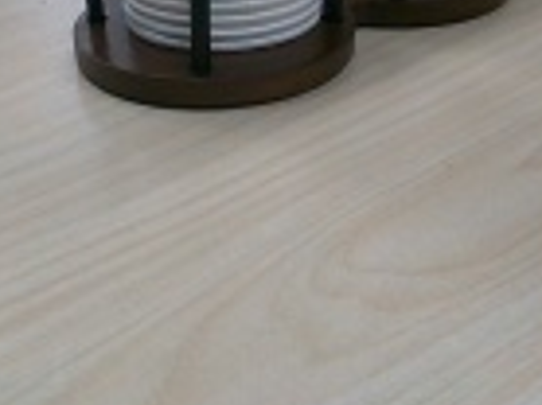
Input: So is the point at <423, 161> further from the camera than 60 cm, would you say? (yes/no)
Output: no
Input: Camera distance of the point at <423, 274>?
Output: Roughly 21.5 cm.
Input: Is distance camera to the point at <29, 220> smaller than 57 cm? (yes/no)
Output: yes
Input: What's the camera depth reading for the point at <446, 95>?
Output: That's 29.6 cm.
